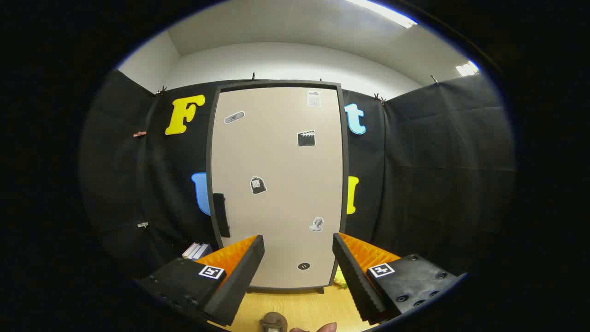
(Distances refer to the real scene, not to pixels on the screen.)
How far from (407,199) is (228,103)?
106.8cm

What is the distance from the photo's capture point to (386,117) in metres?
0.927

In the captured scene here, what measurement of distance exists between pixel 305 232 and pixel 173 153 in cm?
90.9

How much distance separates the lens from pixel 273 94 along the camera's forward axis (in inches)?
14.77

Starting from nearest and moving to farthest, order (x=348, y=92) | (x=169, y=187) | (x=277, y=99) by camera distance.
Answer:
(x=277, y=99)
(x=169, y=187)
(x=348, y=92)

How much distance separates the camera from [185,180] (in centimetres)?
71.5

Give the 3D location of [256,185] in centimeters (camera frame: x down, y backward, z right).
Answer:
(3.9, -37.8, -10.9)

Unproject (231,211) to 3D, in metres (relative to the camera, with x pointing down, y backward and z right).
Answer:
(0.126, -0.374, -0.184)

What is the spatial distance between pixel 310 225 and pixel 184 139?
0.900 m

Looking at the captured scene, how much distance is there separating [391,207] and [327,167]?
0.808 m

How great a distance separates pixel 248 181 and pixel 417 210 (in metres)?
0.924

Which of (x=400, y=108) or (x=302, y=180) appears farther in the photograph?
(x=400, y=108)

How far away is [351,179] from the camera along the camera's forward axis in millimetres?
943

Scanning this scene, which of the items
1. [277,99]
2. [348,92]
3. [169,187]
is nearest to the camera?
[277,99]

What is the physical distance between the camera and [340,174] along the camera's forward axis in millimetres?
396

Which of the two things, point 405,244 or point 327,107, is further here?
point 405,244

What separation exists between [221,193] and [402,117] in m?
1.123

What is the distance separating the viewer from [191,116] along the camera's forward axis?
0.728m

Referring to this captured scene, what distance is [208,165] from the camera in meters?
0.365

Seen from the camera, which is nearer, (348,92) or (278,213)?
(278,213)

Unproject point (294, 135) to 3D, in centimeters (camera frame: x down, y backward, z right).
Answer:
(-10.8, -38.3, -1.0)

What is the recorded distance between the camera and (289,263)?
39.2 centimetres

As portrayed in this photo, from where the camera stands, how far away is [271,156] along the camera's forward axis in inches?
14.93
